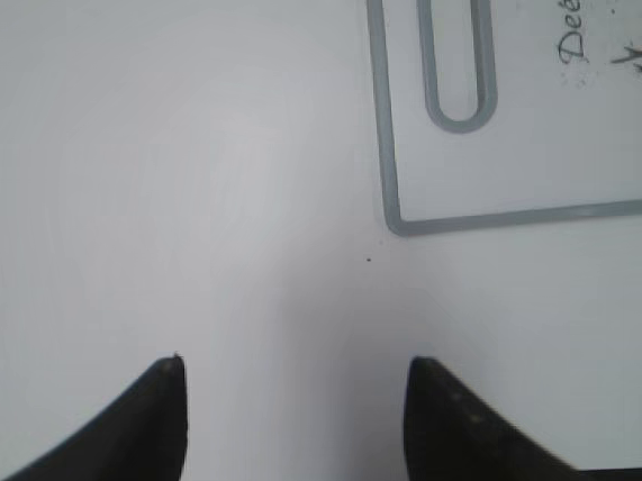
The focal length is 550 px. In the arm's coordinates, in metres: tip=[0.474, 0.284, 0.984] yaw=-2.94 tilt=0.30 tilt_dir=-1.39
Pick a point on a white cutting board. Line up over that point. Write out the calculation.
White cutting board: at (560, 143)
Going straight down, the gripper lands at: (288, 286)
Error right in the picture ≈ 0.154 m
Error up in the picture ≈ 0.085 m
Picture right, in the arm's axes = (cos(yaw), sin(yaw)) = (cos(-2.94), sin(-2.94)) = (-0.980, -0.200)
Picture up, in the arm's axes = (-sin(yaw), cos(yaw)) = (0.200, -0.980)
Move = error right × picture right + error up × picture up = 0.154 × (-0.980, -0.200) + 0.085 × (0.200, -0.980) = (-0.134, -0.114) m
New position = tip + move = (0.474, 0.284) + (-0.134, -0.114) = (0.340, 0.170) m
Length of the move = √((-0.134)² + (-0.114)²) = 0.176 m
Lined up to begin with (within 0.02 m)? 0.176 ≥ 0.02, so no
